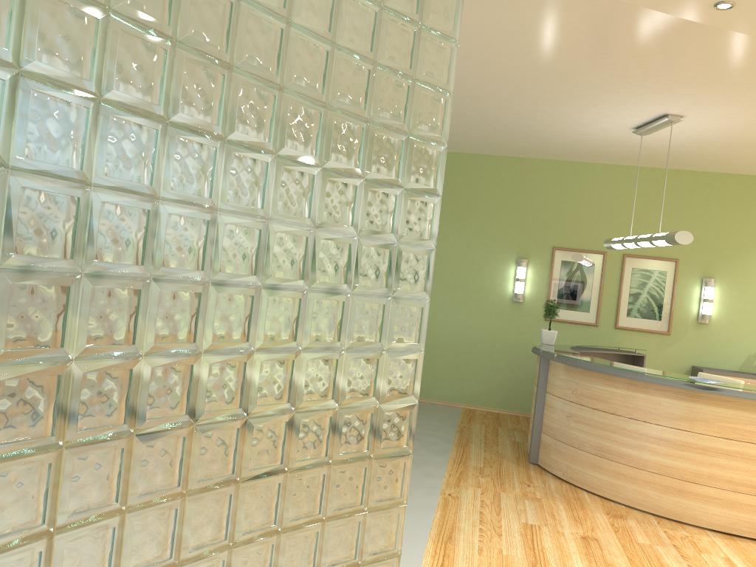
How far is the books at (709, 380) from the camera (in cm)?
527.0
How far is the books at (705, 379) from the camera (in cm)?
521.1
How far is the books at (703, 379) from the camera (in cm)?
522.8
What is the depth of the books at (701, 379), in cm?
519.3
